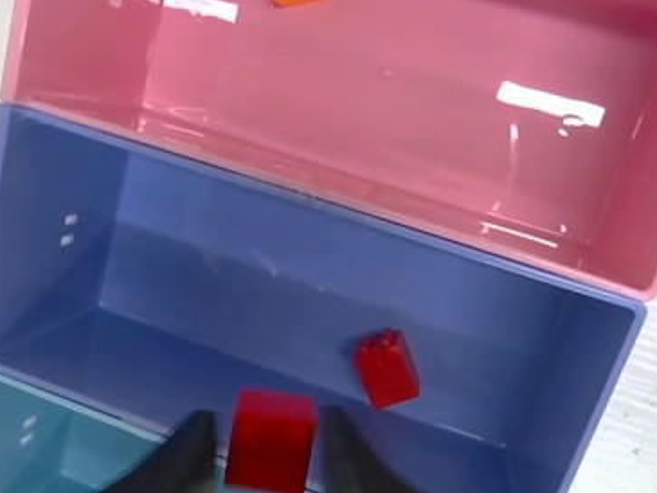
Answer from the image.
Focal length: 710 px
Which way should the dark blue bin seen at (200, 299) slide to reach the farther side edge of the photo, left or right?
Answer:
Right.
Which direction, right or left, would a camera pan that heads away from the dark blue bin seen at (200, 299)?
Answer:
Right.
